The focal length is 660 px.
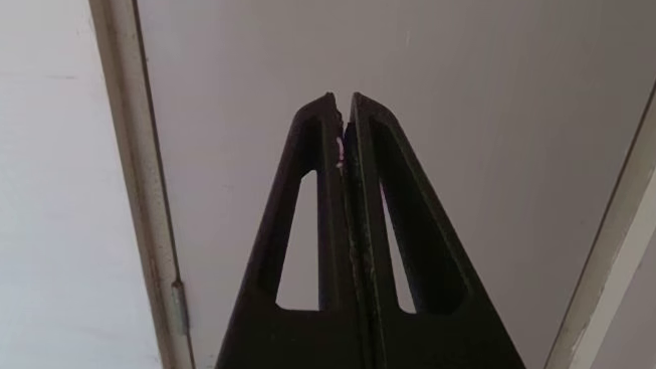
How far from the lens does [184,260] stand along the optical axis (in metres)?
0.84

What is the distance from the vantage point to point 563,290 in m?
0.85

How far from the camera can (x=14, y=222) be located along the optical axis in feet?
2.50

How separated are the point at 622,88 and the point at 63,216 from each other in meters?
0.62

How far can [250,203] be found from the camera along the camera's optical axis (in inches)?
30.36

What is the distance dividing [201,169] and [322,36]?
218mm

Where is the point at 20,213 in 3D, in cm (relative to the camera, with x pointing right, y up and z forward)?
(-36.4, -3.4, 75.1)

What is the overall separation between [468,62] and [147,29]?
0.32 m

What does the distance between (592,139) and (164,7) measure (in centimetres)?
45.5

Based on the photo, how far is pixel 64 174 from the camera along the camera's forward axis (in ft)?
2.33

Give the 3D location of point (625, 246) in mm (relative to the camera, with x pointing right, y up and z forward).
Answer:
(338, -70, 784)

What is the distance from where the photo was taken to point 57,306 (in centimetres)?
86.2

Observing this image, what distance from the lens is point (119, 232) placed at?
2.516ft

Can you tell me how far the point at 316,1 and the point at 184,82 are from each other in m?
0.17

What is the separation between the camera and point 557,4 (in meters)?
0.60

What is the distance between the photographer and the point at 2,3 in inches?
22.67

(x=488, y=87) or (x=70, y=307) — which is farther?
(x=70, y=307)

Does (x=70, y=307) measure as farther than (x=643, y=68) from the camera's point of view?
Yes

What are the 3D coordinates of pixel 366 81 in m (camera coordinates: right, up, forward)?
(0.035, 0.104, 0.658)

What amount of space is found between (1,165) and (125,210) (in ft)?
0.47
